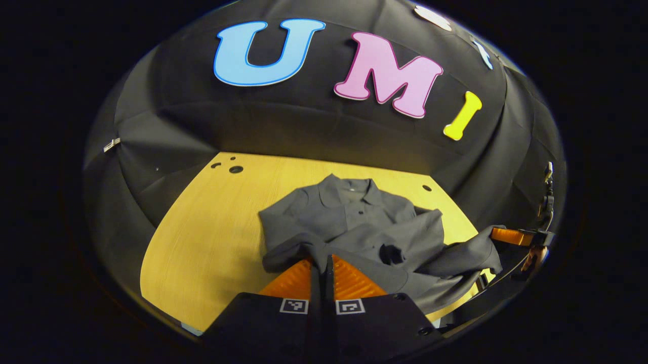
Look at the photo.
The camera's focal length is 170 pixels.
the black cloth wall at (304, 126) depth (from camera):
21.0 in
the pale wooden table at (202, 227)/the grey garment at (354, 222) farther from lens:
the grey garment
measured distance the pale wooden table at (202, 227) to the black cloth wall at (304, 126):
18.9 in
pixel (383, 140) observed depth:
23.3 in
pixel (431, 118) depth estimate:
19.4 in
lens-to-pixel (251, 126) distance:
19.9 in
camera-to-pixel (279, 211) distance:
16.2 in
